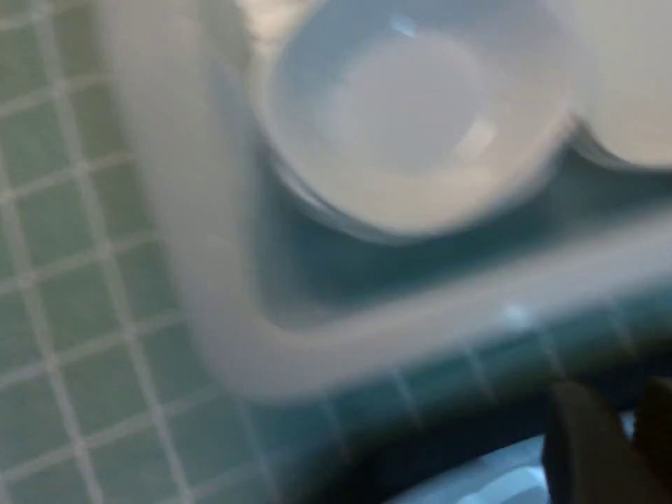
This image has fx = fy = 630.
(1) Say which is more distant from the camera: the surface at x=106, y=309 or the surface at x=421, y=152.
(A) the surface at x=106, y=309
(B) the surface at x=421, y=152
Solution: A
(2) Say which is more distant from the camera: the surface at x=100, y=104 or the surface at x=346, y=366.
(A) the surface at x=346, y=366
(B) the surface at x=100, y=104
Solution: B
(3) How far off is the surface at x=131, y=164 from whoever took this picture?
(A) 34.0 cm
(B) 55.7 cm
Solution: A
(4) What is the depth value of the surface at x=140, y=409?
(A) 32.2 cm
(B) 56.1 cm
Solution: A
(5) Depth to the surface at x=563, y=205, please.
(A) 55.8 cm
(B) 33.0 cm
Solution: B
